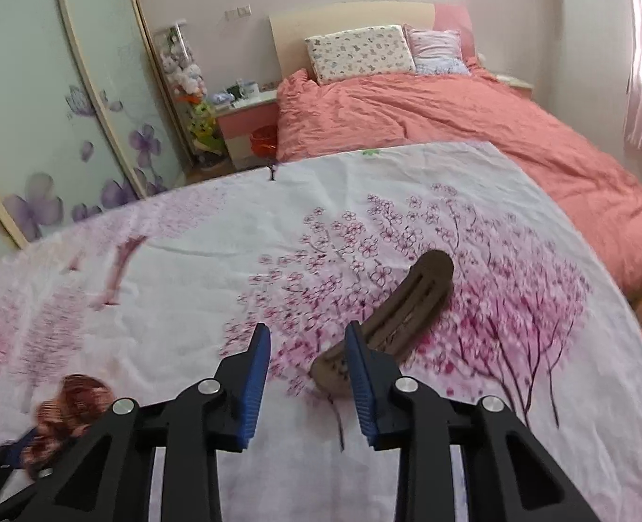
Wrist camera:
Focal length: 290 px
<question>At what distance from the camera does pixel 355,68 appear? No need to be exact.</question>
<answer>~5 feet.</answer>
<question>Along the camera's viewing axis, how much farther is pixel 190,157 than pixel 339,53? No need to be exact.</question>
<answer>~2 feet.</answer>
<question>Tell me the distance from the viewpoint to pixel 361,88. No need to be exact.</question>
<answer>~4 feet.</answer>
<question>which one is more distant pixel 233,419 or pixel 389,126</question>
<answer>Pixel 389,126.</answer>
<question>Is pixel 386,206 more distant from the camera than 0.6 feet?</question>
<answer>Yes.</answer>
